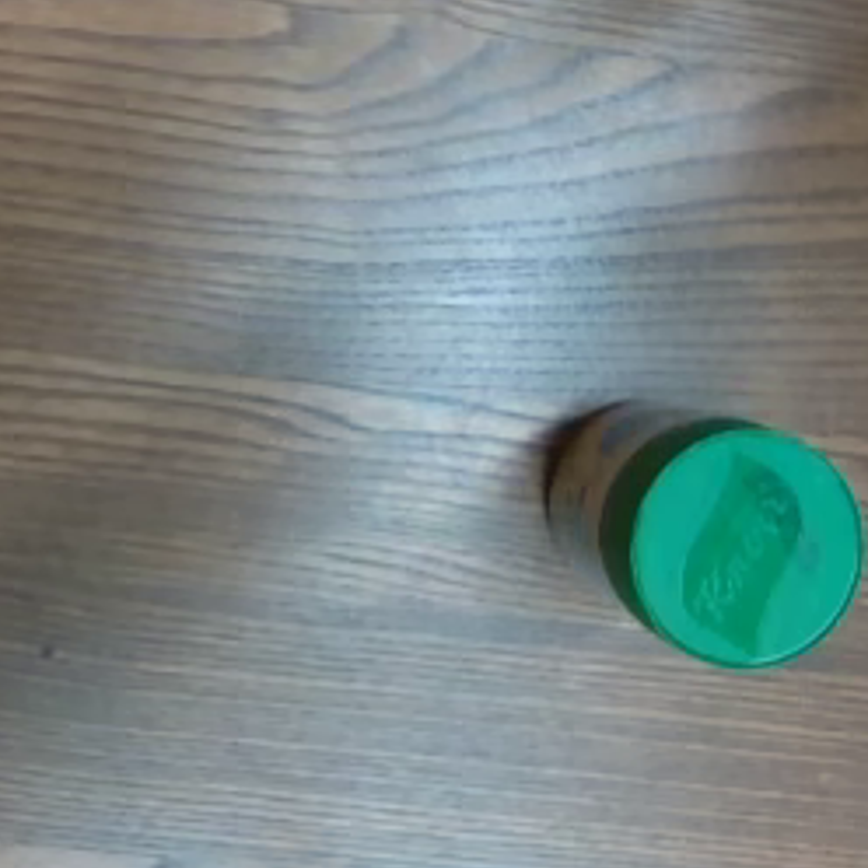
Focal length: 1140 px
The green lid has a width of 2.5 in.
The photo places the green lid at a depth of 11.9 in.
